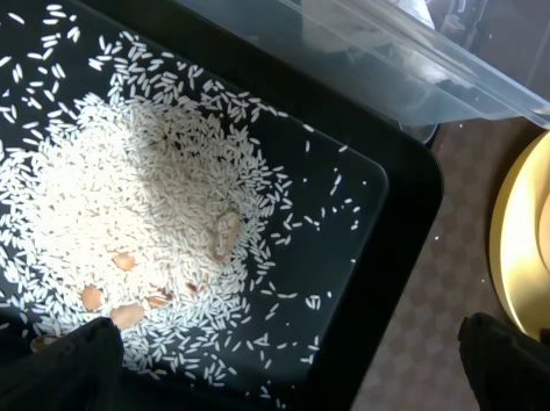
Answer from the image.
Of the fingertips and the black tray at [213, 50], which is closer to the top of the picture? The black tray at [213, 50] is closer to the top edge than the fingertips.
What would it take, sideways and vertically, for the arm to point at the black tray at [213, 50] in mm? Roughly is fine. Needs 37 mm left and 58 mm up to point at the black tray at [213, 50].
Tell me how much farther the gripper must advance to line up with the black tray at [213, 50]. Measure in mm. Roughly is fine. Estimated 134 mm.
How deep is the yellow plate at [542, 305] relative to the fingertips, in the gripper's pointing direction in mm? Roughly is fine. 142 mm in the pointing direction.
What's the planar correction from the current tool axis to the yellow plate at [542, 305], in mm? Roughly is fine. The sideways and vertical offset from the gripper's axis to the yellow plate at [542, 305] is 186 mm right and 115 mm down.
